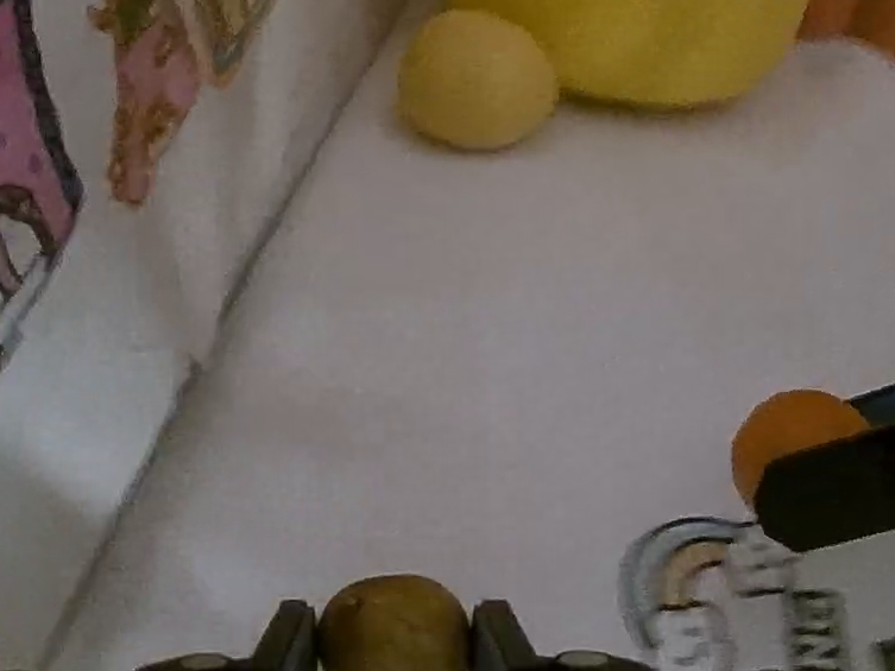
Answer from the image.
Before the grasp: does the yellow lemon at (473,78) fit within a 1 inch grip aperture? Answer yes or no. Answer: No
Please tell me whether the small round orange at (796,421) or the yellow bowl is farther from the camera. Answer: The yellow bowl
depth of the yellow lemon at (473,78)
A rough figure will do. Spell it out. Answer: Twelve inches
